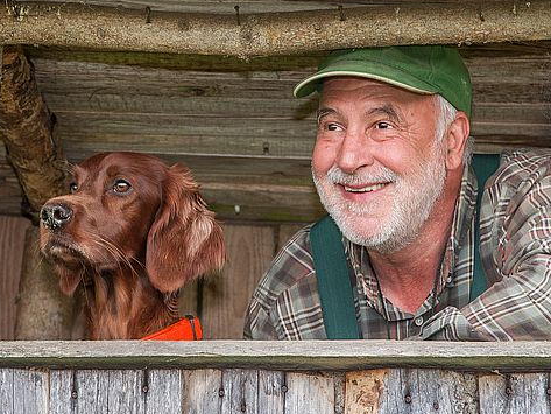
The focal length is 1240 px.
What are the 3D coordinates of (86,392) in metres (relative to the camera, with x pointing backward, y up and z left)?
(-3.10, -0.46, 0.47)

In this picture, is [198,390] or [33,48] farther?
[33,48]

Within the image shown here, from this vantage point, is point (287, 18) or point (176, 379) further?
point (287, 18)

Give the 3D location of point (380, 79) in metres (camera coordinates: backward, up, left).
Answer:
(-3.85, 0.39, -0.33)

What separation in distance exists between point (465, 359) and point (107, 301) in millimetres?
1990

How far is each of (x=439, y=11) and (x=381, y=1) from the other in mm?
267

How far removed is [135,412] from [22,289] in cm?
241

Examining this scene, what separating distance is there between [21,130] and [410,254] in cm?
146

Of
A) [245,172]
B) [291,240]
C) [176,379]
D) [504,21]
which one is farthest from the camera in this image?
[245,172]

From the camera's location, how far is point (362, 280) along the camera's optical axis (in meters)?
4.08

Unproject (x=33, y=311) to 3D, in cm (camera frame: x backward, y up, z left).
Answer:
(-523, -44, 102)

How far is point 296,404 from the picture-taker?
3.09 metres

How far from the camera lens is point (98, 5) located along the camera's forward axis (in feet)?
12.9

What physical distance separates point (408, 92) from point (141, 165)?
115 centimetres

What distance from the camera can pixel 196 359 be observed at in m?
3.02

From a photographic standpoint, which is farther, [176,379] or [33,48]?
[33,48]

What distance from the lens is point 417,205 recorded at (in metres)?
4.02

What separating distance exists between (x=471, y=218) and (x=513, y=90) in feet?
2.16

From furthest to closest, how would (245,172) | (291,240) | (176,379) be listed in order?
(245,172) > (291,240) > (176,379)

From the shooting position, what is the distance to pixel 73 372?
3122 millimetres

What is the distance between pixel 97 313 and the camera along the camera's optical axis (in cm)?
469

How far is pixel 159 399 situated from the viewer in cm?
309

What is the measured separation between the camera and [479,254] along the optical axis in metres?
3.90
